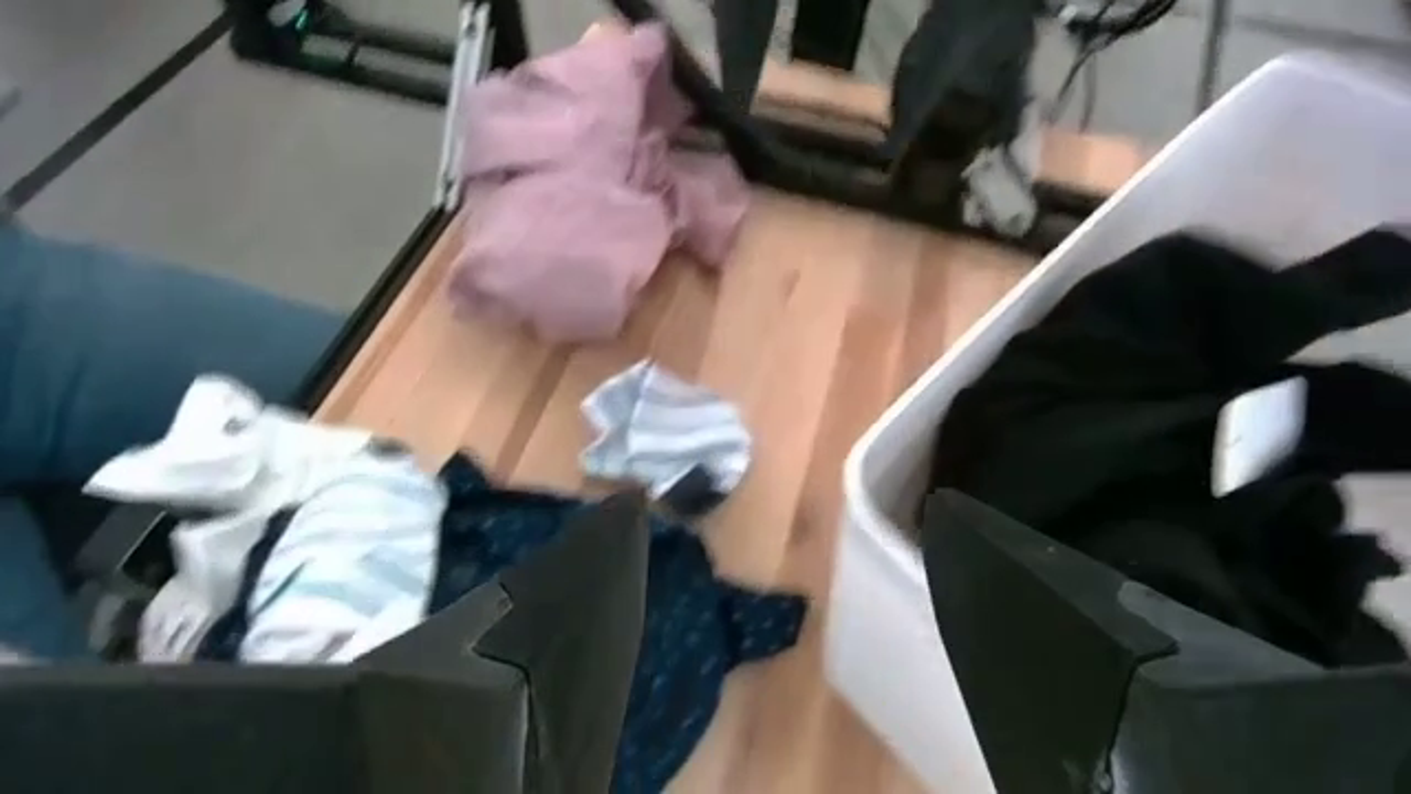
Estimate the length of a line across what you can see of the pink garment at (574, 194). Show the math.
Real size ≈ 17.3 cm
Edges: (511, 73), (632, 303)
Apparent size = √((632 − 511)² + (303 − 73)²) = 260 px
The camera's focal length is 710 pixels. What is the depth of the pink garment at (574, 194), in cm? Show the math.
Depth = focal length × real size / apparent size = 710 × 17.3 / 260 = 47.2 cm
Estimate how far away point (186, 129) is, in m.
1.848
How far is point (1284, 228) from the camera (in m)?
0.395
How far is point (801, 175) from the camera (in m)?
0.581
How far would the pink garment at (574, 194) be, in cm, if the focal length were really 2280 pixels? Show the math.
Depth = focal length × real size / apparent size = 2280 × 17.3 / 260 = 151.7 cm
